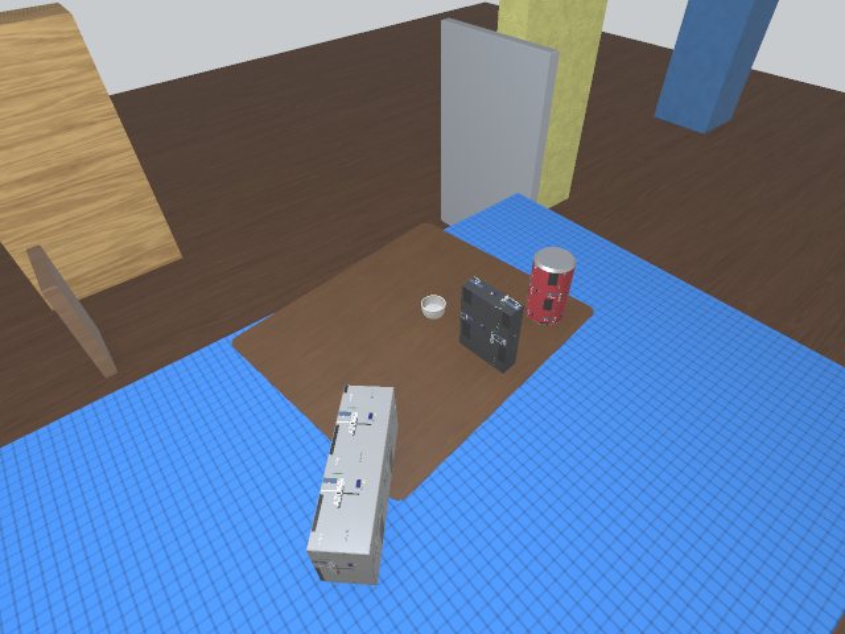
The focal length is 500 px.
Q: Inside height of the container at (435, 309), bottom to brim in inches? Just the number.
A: 0.7
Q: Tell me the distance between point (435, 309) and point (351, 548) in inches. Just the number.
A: 18.2
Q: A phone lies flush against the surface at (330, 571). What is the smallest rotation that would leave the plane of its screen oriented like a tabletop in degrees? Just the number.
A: 90
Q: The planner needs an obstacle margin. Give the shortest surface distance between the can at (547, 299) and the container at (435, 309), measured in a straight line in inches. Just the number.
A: 5.5
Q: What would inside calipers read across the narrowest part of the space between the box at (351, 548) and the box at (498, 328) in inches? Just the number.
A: 7.1
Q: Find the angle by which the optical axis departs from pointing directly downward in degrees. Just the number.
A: 46
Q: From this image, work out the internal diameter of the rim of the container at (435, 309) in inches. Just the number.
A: 1.6
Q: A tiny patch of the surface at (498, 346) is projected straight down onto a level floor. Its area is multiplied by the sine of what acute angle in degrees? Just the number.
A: 0
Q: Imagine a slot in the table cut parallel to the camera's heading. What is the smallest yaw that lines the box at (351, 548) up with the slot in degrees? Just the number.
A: 6
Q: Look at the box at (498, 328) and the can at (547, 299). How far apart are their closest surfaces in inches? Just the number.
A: 3.7
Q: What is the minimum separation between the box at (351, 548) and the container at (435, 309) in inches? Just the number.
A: 8.7
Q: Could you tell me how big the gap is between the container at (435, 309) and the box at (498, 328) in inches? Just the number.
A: 2.5
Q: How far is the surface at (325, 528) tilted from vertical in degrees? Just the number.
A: 90
